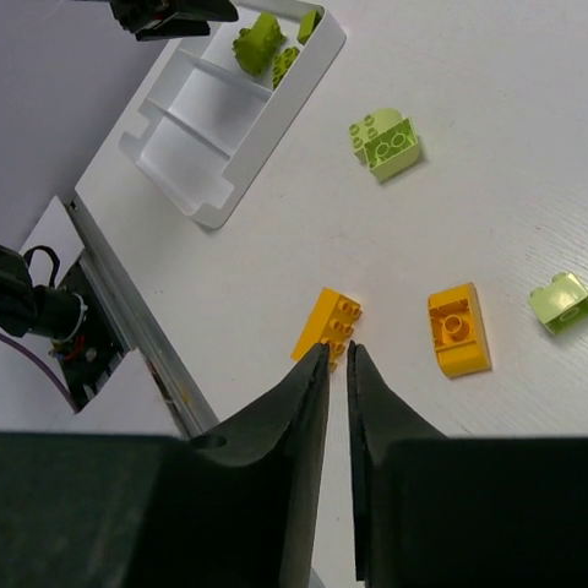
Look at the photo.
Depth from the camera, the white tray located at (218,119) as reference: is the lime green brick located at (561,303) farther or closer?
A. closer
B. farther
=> A
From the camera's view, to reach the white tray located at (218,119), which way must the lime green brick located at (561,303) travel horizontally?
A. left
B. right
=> A
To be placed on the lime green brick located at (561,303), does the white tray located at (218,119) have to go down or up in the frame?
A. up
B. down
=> B
